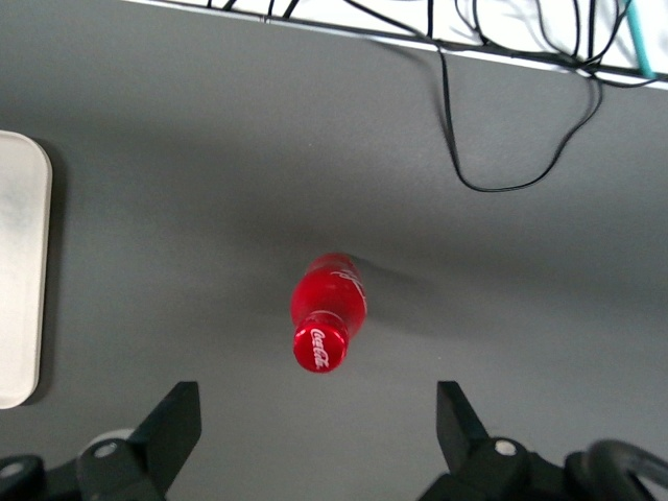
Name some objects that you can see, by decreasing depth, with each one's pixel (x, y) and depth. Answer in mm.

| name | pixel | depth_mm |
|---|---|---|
| white tray | [25, 168] | 374 |
| red Coca-Cola bottle | [329, 308] | 220 |

